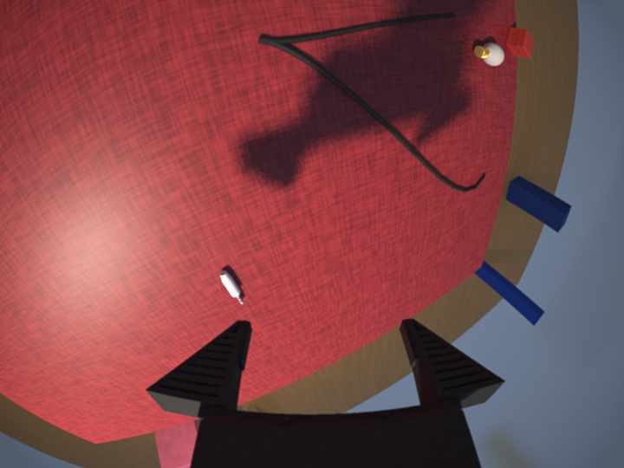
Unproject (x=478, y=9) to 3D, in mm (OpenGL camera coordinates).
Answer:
(161, 216, -159)

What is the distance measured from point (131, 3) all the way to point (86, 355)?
0.287 meters

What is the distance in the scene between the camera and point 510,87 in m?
0.229

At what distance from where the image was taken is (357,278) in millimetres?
275

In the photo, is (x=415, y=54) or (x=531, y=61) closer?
(x=415, y=54)

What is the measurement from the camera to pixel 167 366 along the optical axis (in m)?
0.229

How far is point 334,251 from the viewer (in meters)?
0.240

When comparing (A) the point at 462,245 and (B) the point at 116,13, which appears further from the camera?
(A) the point at 462,245

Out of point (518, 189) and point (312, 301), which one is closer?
point (312, 301)

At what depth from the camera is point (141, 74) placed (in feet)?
0.353

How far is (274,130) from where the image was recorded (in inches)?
6.31

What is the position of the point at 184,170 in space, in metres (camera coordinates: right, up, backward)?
(-0.078, 0.039, -0.148)

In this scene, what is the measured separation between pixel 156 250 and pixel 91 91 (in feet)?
0.371

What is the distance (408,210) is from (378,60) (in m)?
0.146

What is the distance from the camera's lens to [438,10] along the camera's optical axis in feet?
0.492

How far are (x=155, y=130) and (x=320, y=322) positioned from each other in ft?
0.811

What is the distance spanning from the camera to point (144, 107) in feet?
0.388
